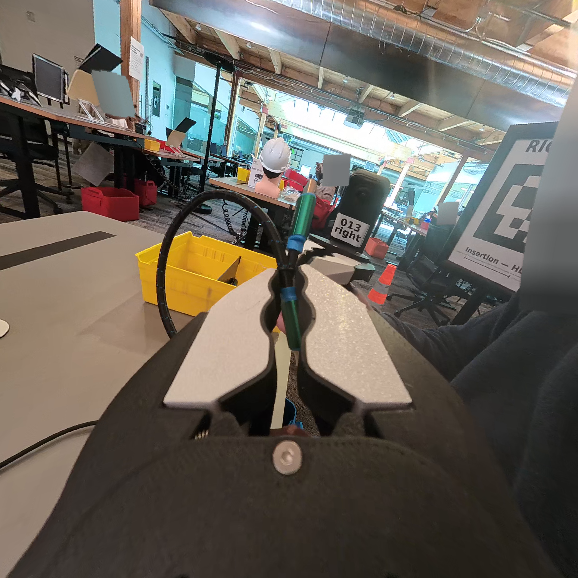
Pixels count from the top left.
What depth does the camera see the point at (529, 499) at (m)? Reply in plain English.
Looking through the camera, the point at (529, 499) is about 0.18 meters away.
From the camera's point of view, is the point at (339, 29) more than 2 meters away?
Yep
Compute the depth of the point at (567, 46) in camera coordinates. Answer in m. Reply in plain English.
Relative to the camera, the point at (567, 46) sits at a depth of 2.85 meters.
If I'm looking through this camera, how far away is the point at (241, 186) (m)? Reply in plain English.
Measured from the camera, the point at (241, 186) is 1.87 meters away.
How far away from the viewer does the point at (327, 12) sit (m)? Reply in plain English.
In camera coordinates, the point at (327, 12) has a depth of 2.80 meters.
